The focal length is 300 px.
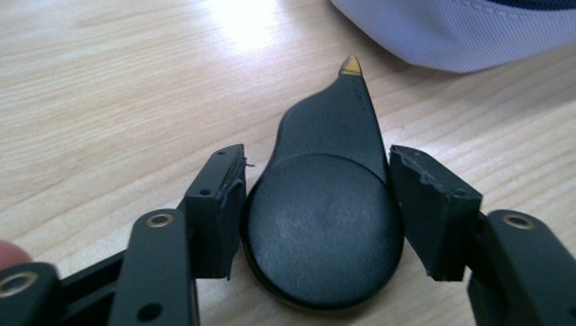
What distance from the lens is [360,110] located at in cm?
10.1

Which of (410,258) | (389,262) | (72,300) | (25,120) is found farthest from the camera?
(25,120)

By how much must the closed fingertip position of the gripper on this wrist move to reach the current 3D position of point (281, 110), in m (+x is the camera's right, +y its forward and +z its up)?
(-0.012, 0.014, 0.030)

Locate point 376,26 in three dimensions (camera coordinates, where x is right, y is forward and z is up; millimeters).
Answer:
(37, 123, 57)

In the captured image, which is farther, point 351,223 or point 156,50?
point 156,50

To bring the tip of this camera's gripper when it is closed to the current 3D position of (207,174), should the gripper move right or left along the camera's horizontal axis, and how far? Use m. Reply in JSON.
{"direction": "left", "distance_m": 0.031}

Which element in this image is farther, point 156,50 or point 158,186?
point 156,50

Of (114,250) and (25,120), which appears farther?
(25,120)

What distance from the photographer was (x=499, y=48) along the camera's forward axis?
10.4cm

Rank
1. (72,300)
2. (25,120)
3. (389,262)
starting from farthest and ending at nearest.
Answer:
(25,120) → (389,262) → (72,300)

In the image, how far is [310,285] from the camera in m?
0.076

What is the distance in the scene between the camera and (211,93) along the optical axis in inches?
5.24

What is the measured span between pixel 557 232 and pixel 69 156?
18.6cm

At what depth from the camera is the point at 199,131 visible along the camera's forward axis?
0.407 ft

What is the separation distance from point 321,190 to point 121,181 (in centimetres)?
7.9

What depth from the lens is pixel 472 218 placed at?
66 mm

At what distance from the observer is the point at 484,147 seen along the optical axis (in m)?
0.118

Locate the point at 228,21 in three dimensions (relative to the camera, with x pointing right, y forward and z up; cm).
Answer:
(-3.1, 15.5, 7.5)

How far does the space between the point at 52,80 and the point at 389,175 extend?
6.15 inches

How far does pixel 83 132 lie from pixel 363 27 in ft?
0.425

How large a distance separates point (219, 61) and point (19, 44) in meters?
0.105

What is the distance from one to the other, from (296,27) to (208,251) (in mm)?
125

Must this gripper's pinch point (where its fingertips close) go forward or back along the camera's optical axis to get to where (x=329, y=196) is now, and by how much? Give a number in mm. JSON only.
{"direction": "back", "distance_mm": 28}

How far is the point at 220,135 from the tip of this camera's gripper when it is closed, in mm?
43

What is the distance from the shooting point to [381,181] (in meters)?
0.089

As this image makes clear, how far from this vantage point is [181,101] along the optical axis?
0.131 m

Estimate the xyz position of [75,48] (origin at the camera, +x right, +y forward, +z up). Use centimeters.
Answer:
(-10.8, 14.8, 5.8)
